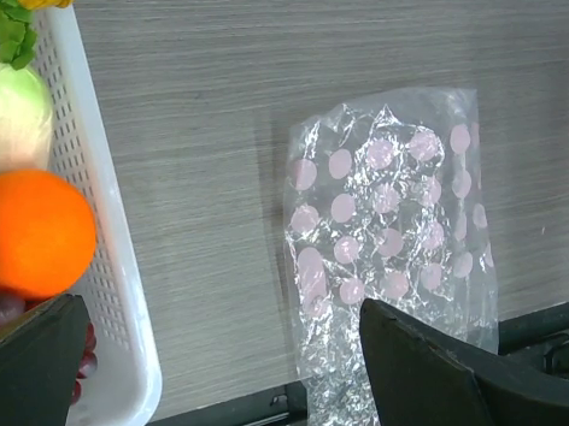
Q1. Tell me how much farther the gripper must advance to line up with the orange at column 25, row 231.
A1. 8.6 centimetres

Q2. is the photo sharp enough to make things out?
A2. yeah, it's a little soft but the main things are easy to make out.

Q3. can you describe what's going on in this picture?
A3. a clear plastic bag with pale pink dots lies on a grey wood-look surface, with dark gripper fingers reaching in from the bottom corners. on the left there's a white basket holding a round orange fruit, something pale green and some dark red round items. a bit of something yellow and green shows at the top left.

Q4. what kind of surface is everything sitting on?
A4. a grey surface with a wood-grain look.

